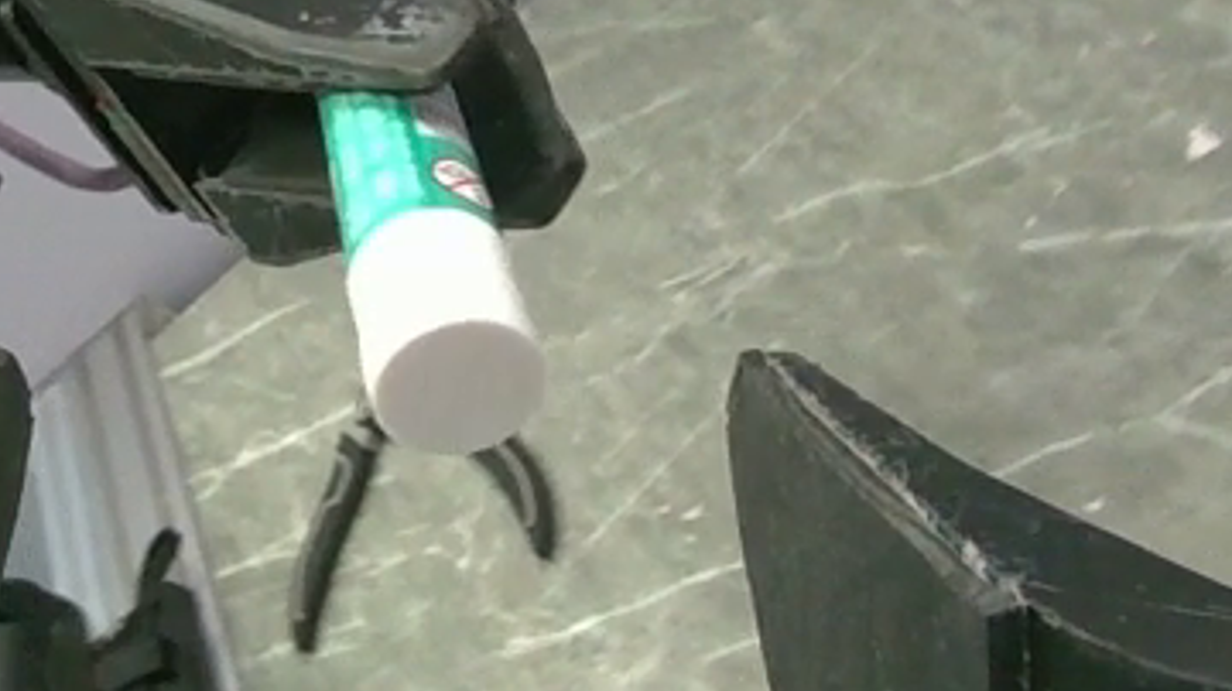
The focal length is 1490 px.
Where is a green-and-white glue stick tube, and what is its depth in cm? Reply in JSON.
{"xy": [436, 299], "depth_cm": 16.1}
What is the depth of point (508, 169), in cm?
20.6
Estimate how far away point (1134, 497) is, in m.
0.464
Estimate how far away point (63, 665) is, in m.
0.560
